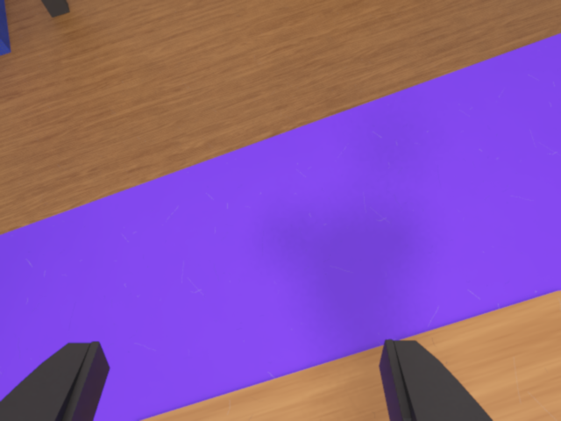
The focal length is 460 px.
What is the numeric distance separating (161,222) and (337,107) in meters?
1.21

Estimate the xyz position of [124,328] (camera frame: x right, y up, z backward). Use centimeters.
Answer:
(-14.1, -10.6, -41.0)

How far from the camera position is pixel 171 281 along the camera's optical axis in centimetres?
42.7

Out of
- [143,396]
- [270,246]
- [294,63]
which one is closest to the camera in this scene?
[143,396]

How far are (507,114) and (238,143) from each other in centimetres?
112.7

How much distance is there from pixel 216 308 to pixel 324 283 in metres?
0.10

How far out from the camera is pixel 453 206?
438 mm

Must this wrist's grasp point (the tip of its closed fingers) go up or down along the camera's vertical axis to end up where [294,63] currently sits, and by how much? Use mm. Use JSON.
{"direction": "up", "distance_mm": 581}

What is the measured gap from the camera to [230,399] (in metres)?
0.37

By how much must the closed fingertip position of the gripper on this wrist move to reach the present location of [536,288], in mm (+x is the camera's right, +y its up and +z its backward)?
(233, -26, -265)

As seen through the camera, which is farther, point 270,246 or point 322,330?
point 270,246

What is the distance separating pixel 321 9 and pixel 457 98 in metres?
1.46

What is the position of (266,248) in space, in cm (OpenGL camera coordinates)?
(-1.4, -3.6, -43.4)

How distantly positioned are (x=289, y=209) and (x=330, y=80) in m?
1.27

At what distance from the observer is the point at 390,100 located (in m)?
0.50

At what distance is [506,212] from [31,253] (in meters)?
0.46

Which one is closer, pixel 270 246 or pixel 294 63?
pixel 270 246

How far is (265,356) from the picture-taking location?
38.9 centimetres

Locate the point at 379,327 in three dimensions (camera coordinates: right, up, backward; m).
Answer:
(0.085, -0.100, -0.392)

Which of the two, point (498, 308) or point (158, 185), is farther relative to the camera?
point (158, 185)

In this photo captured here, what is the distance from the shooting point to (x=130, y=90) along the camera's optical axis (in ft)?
5.53

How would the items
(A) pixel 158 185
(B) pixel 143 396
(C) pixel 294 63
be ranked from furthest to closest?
(C) pixel 294 63 → (A) pixel 158 185 → (B) pixel 143 396

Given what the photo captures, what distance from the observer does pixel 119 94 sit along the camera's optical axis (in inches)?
66.15

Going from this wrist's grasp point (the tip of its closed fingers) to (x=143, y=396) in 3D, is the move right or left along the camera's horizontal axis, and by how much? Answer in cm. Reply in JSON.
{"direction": "left", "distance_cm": 10.4}

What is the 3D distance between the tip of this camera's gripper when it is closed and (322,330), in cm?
27.5

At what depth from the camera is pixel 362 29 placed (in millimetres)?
1728

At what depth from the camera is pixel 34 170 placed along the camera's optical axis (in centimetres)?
155.3
